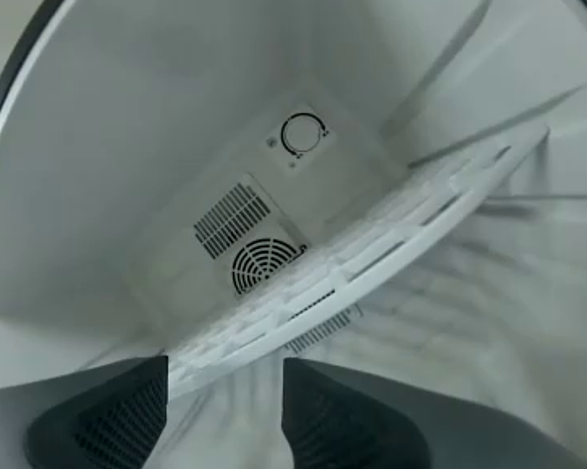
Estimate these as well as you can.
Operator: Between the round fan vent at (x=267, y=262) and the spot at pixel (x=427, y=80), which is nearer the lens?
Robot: the spot at pixel (x=427, y=80)
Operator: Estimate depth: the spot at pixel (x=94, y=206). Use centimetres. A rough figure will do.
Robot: 15 cm
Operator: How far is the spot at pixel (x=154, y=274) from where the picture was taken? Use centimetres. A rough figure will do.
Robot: 28 cm
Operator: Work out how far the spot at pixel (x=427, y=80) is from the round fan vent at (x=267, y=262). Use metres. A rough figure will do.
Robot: 0.20 m
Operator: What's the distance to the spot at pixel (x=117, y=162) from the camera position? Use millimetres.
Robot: 140 mm
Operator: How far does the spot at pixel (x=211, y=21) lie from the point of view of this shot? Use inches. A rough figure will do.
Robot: 4 in
